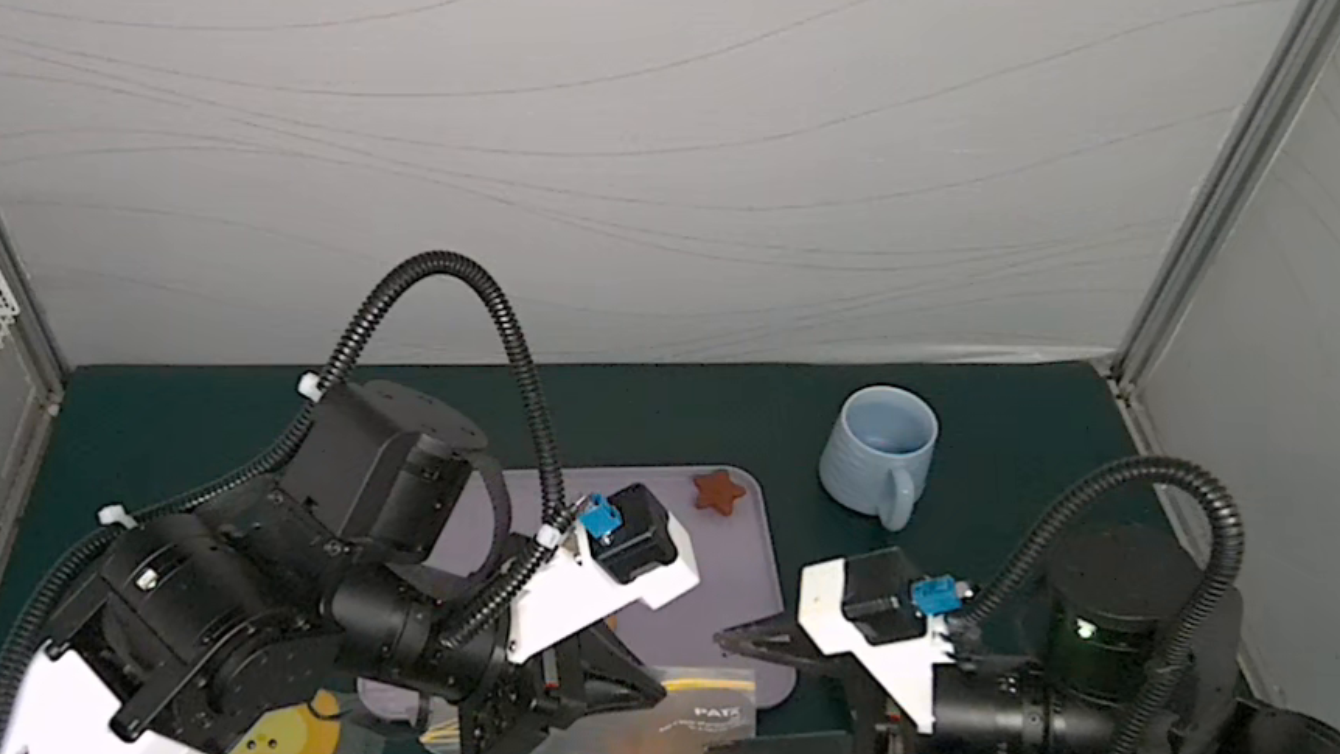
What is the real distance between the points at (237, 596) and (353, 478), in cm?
6.4
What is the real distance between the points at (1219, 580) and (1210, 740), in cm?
13.4
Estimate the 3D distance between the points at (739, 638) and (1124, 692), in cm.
18.7
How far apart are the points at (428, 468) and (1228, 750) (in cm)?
36.2
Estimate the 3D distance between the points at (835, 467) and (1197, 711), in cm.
65.9
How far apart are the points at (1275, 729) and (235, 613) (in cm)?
43.1
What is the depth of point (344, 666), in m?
0.447
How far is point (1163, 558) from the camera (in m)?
0.472
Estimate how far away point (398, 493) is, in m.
0.460
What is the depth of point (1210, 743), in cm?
49.8
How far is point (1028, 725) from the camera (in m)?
0.514
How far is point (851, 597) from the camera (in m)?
0.574
